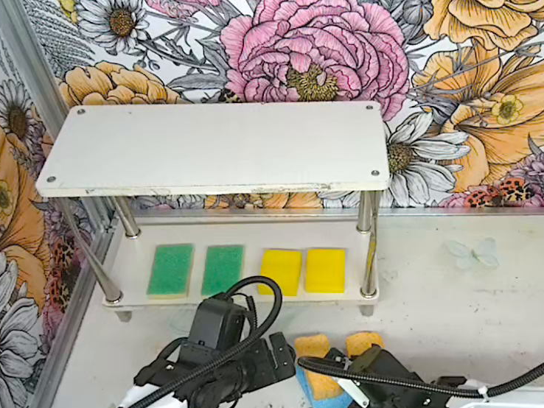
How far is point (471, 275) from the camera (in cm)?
113.5
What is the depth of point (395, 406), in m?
0.73
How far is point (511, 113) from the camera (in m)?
1.10
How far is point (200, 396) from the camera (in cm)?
61.6
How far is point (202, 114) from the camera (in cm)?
89.4
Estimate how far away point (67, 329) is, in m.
1.11
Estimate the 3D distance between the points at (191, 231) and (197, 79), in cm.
29.9
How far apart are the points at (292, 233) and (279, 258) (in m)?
0.11
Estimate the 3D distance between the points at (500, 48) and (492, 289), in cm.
45.2
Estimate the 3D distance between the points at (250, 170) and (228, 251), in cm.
28.8
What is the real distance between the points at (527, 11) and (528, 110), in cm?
19.6
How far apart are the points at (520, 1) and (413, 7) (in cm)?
17.9
